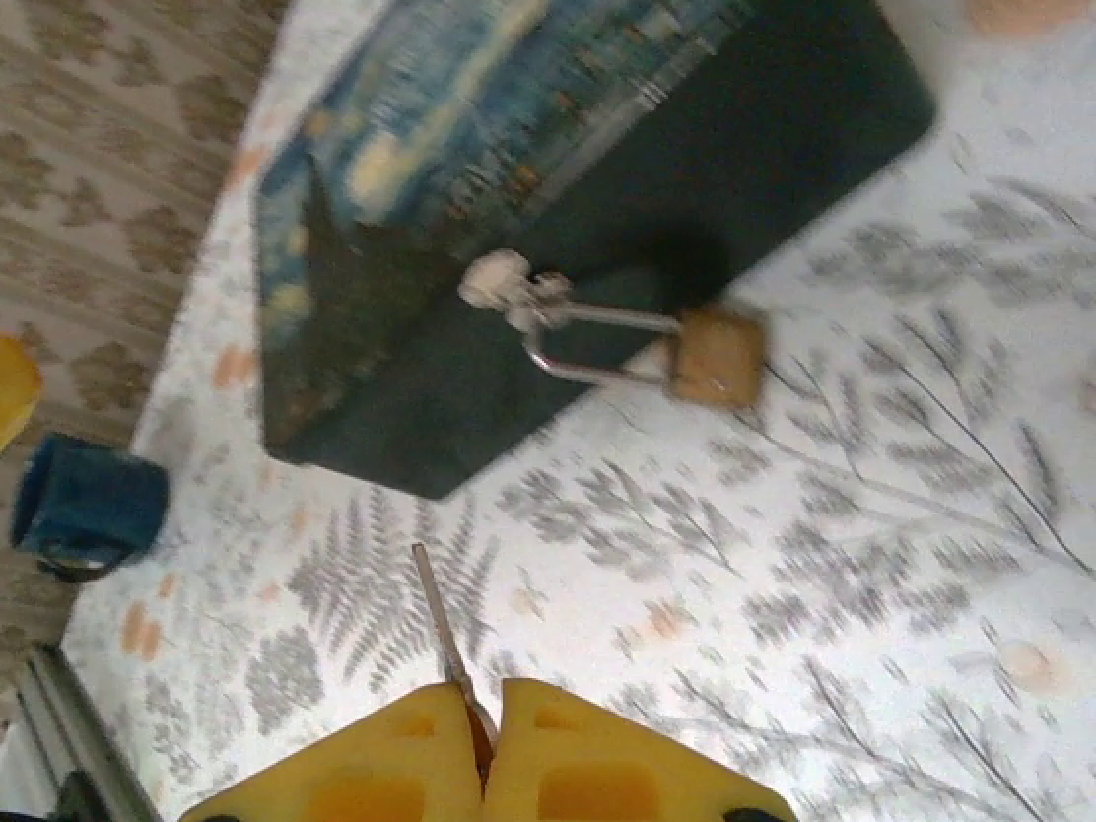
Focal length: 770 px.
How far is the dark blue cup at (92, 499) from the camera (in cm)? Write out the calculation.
True size ≈ 9.8 cm
Edges: (68, 580), (108, 447)
Apparent size = sqrt((108 - 68)^2 + (580 - 447)^2) = 139 px
Depth = focal length * true size / apparent size = 770 * 9.8 / 139 = 54.3 cm
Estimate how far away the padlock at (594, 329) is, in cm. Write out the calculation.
True size ≈ 9.8 cm
Edges: (462, 295), (762, 374)
Apparent size = sqrt((762 - 462)^2 + (374 - 295)^2) = 310 px
Depth = focal length * true size / apparent size = 770 * 9.8 / 310 = 24.3 cm
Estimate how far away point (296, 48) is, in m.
0.670
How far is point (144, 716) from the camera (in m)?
0.503
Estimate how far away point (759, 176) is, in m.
0.224
